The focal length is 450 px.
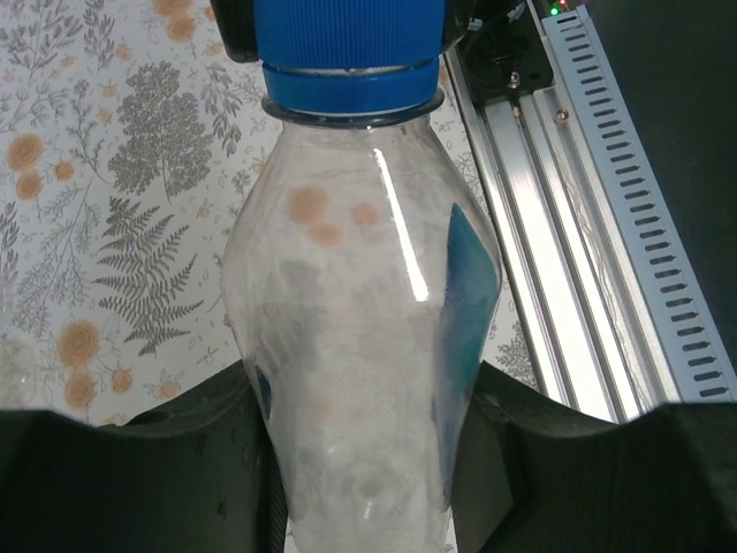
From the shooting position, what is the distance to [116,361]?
1.263 ft

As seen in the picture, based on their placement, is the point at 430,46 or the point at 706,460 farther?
the point at 430,46

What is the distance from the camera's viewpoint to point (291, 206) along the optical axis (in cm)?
7.6

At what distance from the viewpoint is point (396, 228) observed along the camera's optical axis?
2.92 inches

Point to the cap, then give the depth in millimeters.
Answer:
(350, 51), 62 millimeters

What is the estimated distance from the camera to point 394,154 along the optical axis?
0.237ft

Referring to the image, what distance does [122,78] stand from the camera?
457 millimetres

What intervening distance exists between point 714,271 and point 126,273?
48.1 cm

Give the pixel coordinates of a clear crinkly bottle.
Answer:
(357, 334)

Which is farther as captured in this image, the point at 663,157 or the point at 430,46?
the point at 663,157

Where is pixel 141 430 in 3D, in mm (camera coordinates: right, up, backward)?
(-31, -21, -62)

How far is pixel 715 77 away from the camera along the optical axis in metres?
0.369

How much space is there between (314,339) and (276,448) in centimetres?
3.4

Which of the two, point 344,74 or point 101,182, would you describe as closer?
point 344,74

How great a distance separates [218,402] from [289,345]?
0.016 m

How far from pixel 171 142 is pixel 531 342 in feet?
1.217

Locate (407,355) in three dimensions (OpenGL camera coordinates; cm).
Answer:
(0.7, -1.3, -7.8)

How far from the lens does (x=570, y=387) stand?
0.329 m

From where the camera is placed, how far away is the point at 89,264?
41.1 cm
